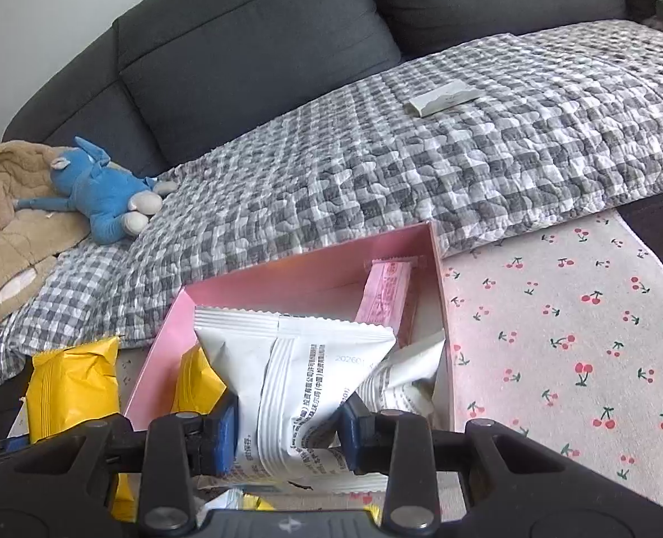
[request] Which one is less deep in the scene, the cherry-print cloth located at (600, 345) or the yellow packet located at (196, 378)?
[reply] the cherry-print cloth
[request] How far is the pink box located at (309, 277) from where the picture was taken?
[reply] 38 centimetres
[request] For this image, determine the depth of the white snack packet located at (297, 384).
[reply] 12 centimetres
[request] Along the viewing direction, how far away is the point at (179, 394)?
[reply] 29 centimetres
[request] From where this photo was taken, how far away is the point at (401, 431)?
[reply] 9 centimetres
